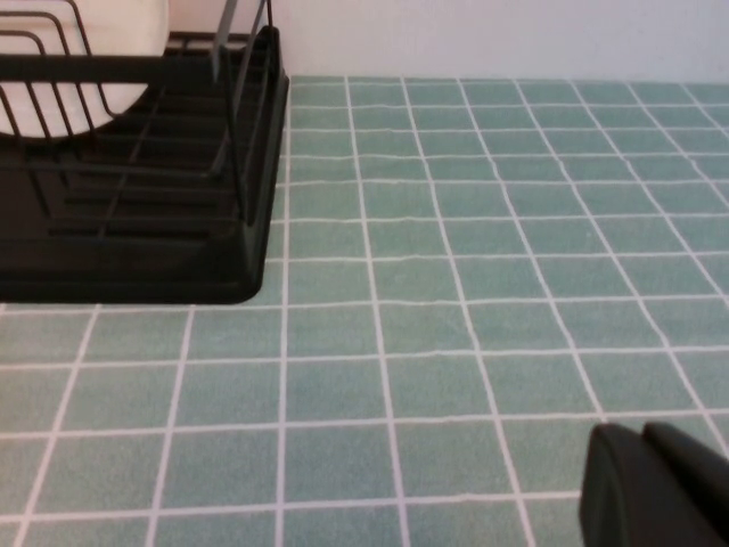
Judge whether the point at (467, 242) lies more than 82 centimetres away from the camera. (yes/no)

no

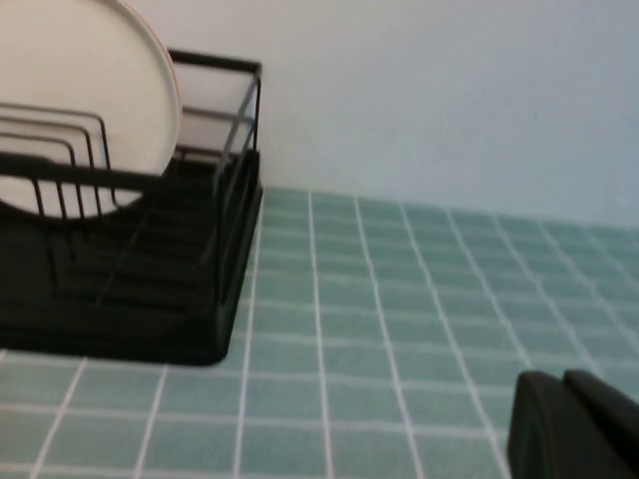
Judge whether the point at (216, 295) lies more than 68 centimetres away from the camera. (yes/no)

no

